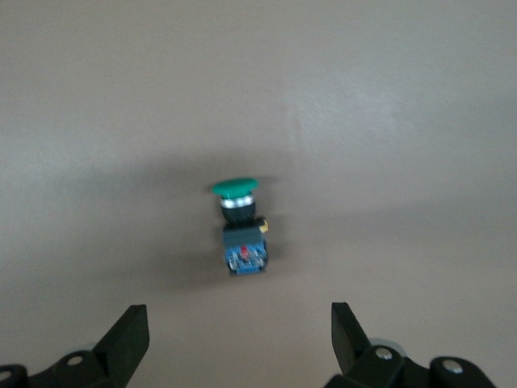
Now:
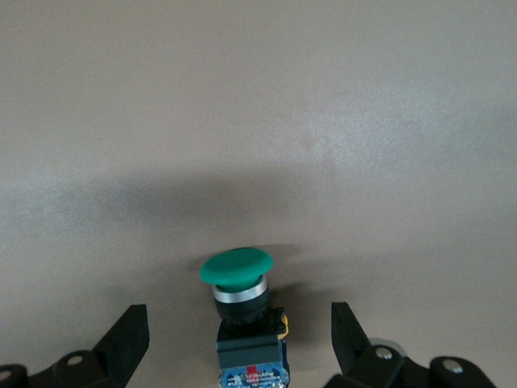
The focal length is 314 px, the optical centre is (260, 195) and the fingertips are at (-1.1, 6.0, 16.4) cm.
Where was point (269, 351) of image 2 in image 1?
[254, 236]
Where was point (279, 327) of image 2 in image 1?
[261, 223]
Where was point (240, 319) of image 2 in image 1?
[237, 218]
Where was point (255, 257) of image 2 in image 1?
[246, 182]
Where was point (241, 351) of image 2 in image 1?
[237, 236]
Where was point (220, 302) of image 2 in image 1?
[224, 208]
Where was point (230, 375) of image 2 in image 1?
[230, 252]
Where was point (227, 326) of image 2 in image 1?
[229, 222]
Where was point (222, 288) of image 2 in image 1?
[226, 198]
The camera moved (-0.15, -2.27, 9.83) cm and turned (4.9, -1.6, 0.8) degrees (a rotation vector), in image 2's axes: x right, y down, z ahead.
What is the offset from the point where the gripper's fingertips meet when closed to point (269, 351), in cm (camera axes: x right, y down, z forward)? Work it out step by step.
In image 1: (254, 236)
Lens distortion: small
Without the rotation = (254, 236) rotated by (-4.9, 1.6, -0.8) degrees = (264, 264)
Parallax in y = 264 - 351 = -87 px
Pixels from centre = 264 - 195 = 69 px
Depth = (focal length × move down - pixels from centre × move ahead) / parallax = (314 × (-2.27) - 69 × 9.83) / (-87) = (-712.78 - 678.27) / (-87) = -1391.05 / (-87) = 16.0 cm
Right of the camera = (x - centre x) × depth / focal length = (269 - 260) × 16.0 / 314 = 0.5 cm
Down from the camera = (y - centre y) × depth / focal length = (351 - 195) × 16.0 / 314 = 7.9 cm
Offset = (right, down, depth) - fingertips = (0.5, 7.9, 16.0) - (-1.1, 6.0, 16.4) = (1.6, 1.9, -0.4) cm
Would closing now pinch that exact spot? no
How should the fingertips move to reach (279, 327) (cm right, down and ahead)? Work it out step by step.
In image 1: (261, 223)
Lens distortion: small
Without the rotation = (261, 223) rotated by (-4.9, 1.6, -0.8) degrees = (270, 250)
Parallax in y = 250 - 327 = -77 px
Pixels from centre = 250 - 195 = 55 px
Depth = (focal length × move down - pixels from centre × move ahead) / parallax = (314 × (-2.27) - 55 × 9.83) / (-77) = (-712.78 - 540.65) / (-77) = -1253.43 / (-77) = 16.3 cm
Right of the camera = (x - centre x) × depth / focal length = (279 - 260) × 16.3 / 314 = 1.0 cm
Down from the camera = (y - centre y) × depth / focal length = (327 - 195) × 16.3 / 314 = 6.9 cm
Offset = (right, down, depth) - fingertips = (1.0, 6.9, 16.3) - (-1.1, 6.0, 16.4) = (2.1, 0.9, -0.1) cm
Would closing now pinch that exact spot? maybe
